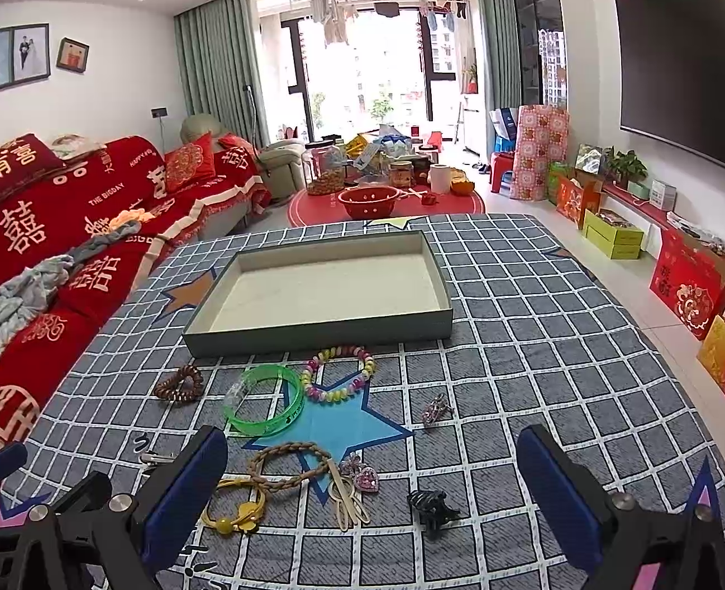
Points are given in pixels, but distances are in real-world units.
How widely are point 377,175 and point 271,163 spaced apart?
1.441 metres

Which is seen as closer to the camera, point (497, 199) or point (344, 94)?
point (497, 199)

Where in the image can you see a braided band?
(288, 465)

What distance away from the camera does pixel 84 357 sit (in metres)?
0.385

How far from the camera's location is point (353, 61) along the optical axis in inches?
154.27

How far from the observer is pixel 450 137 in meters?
4.510

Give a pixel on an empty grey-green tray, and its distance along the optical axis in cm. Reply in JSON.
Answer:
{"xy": [319, 335], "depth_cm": 33.7}

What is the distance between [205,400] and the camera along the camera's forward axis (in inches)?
11.82

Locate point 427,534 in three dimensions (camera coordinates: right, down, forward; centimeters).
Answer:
(4.1, 15.1, 17.7)

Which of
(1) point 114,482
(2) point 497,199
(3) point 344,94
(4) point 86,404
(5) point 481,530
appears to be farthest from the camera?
(3) point 344,94

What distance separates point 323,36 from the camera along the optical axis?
3717mm

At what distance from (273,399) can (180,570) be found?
0.574 ft

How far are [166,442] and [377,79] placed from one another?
4956 mm

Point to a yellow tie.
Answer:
(232, 509)

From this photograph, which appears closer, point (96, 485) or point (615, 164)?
point (96, 485)

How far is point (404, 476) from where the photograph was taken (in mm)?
218

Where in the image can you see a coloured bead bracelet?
(339, 374)

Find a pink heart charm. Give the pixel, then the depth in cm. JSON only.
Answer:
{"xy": [362, 475], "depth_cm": 21.6}

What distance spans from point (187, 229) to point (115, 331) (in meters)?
1.144

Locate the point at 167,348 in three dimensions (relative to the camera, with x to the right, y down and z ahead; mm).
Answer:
(-248, 61, 383)

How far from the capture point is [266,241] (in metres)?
0.640

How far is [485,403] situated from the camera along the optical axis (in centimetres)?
26.5

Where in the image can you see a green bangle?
(264, 401)
